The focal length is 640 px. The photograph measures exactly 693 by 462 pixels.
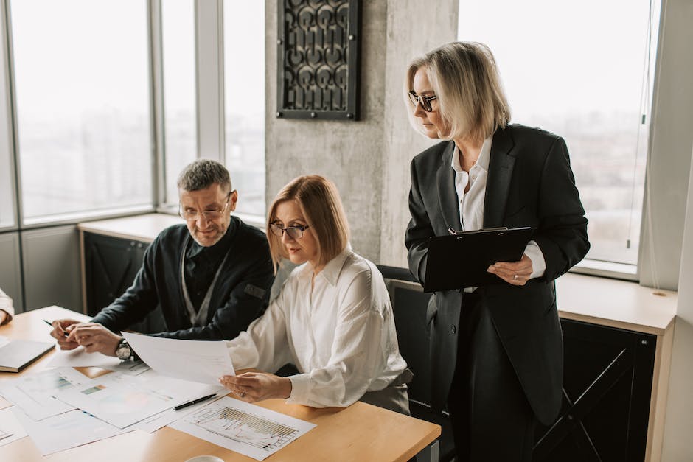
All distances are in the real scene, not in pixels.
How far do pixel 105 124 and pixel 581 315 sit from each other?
3265 millimetres

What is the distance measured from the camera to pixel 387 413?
155 cm

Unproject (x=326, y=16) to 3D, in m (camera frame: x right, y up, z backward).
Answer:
(-0.09, 0.98, -2.93)

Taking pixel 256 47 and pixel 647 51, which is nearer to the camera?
pixel 647 51

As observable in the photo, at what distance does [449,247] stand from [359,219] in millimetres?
1444

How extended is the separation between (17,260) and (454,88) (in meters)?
3.09

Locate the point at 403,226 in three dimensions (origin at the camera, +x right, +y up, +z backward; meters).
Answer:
(0.27, 0.02, -2.99)

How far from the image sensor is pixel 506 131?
1.71 metres

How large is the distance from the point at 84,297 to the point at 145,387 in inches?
106

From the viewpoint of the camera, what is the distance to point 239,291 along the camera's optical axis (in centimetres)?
211

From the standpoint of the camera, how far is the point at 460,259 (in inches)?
61.7

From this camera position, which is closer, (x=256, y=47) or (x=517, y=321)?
(x=517, y=321)

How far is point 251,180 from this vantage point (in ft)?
13.3

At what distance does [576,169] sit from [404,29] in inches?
38.9

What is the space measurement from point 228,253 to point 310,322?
468 millimetres

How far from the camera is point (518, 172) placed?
1669 mm

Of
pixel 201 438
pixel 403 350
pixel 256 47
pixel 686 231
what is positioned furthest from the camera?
pixel 256 47

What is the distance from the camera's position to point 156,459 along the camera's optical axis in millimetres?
1332

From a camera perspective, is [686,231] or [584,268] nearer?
[686,231]

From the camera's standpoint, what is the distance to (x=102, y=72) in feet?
13.5

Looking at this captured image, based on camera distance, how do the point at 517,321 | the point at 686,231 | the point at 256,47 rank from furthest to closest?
the point at 256,47
the point at 686,231
the point at 517,321

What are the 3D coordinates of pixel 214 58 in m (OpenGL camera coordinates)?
(-0.83, 1.09, -4.03)

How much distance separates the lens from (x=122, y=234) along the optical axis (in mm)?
3811
